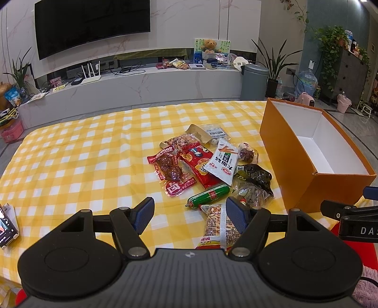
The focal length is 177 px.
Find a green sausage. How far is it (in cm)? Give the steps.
Location: (209, 195)
Edges: (185, 206), (230, 188)
Apparent span = √((230 - 185)² + (206 - 188)²) = 48 px
Physical span ≈ 9.1 cm
Distance from the camera = focal length · physical span / apparent span = 177 · 9.1 / 48 = 33.6 cm
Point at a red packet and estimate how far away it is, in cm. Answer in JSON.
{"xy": [200, 163], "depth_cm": 35.9}
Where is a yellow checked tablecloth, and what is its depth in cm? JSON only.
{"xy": [82, 166], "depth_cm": 38.1}
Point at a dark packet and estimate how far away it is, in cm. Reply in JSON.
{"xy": [256, 175], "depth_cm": 33.6}
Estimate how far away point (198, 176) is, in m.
0.33
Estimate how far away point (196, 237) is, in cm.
26.5
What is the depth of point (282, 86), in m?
1.97
